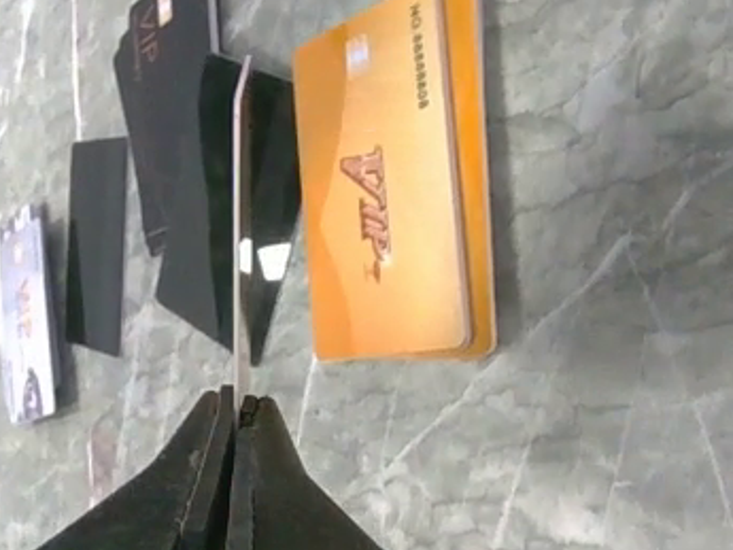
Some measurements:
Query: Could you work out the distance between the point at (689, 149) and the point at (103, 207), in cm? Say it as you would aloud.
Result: twenty-five centimetres
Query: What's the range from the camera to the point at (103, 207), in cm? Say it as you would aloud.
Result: thirty-six centimetres
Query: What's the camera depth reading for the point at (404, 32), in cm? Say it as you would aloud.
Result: twenty-two centimetres
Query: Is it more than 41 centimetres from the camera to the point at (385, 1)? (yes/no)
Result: no
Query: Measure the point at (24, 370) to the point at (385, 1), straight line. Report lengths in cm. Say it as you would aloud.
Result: twenty-six centimetres
